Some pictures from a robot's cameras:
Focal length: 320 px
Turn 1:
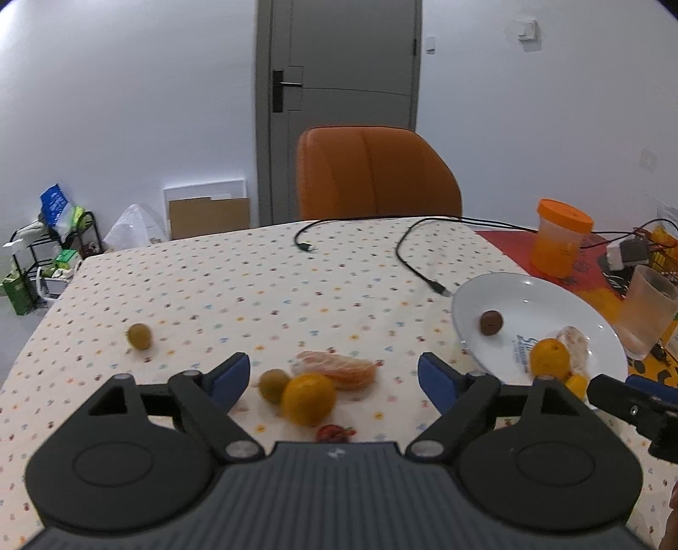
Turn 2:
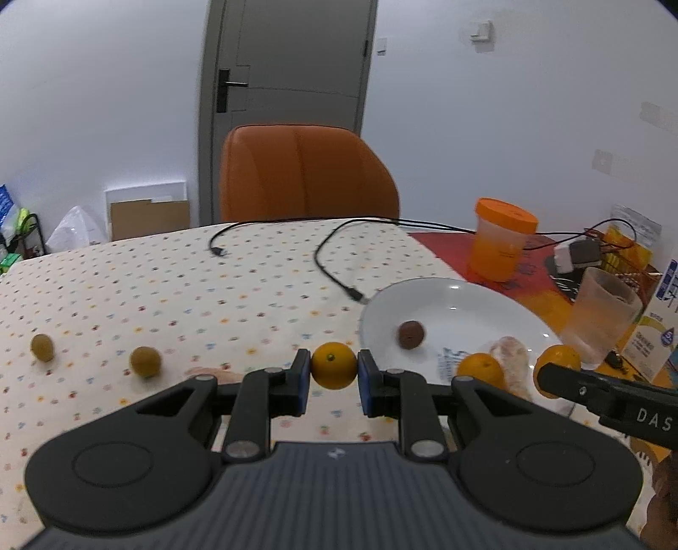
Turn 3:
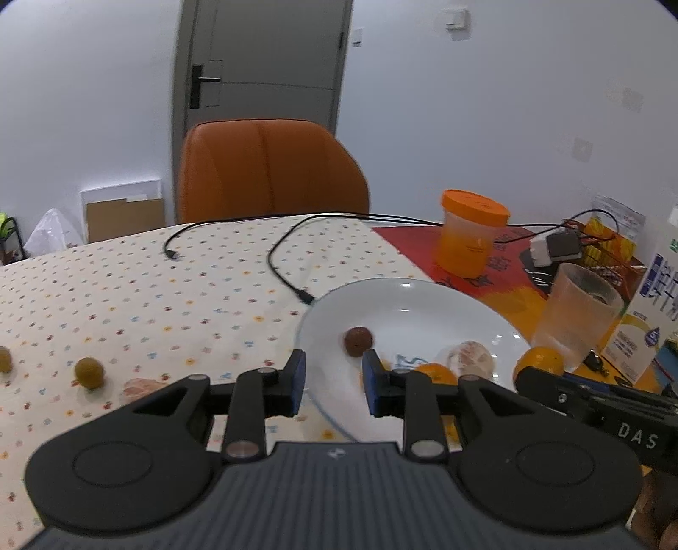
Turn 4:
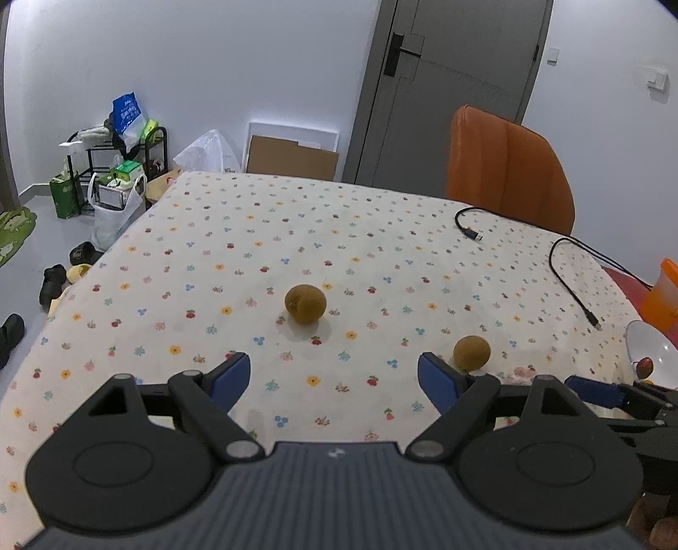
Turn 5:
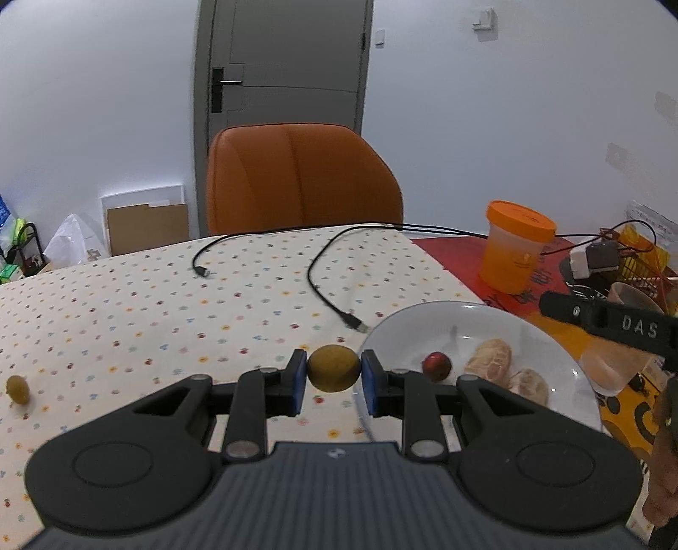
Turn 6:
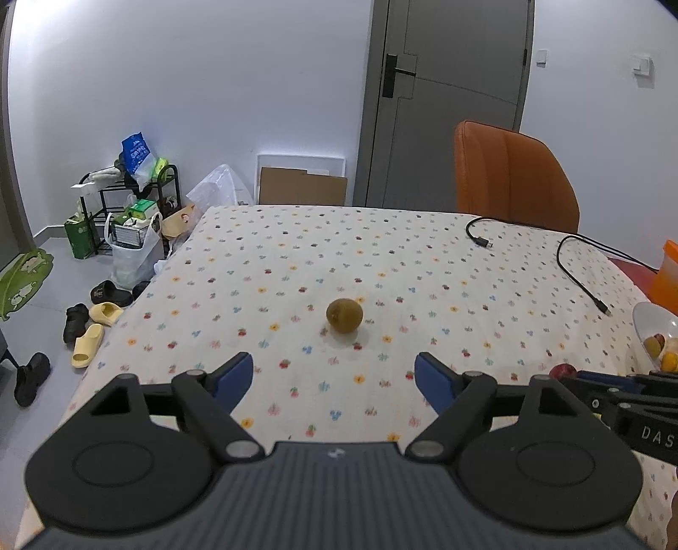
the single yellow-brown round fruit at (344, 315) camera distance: 9.3 inches
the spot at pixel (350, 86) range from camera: 52.3 inches
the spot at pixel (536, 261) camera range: 14.9 inches
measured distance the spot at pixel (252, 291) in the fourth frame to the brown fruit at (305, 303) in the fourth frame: 2.0 inches
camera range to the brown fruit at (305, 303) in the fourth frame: 8.1 inches
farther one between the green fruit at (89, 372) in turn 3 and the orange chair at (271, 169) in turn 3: the orange chair
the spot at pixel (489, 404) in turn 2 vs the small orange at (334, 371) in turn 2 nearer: the spot at pixel (489, 404) in turn 2
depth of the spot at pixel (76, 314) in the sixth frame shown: 42.7 inches
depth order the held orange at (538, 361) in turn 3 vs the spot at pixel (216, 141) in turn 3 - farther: the spot at pixel (216, 141) in turn 3
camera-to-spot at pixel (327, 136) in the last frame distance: 58.1 inches
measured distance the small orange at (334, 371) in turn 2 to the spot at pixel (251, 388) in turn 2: 2.1 inches
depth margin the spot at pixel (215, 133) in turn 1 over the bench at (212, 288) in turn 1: 40.8 inches
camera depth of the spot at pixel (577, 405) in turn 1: 2.6 inches
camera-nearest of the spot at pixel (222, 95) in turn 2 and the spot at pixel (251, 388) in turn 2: the spot at pixel (251, 388) in turn 2
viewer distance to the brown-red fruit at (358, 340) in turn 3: 9.9 inches
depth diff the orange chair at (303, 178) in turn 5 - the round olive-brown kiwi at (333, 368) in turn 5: 20.0 inches
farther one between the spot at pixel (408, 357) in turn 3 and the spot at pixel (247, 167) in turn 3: the spot at pixel (247, 167) in turn 3
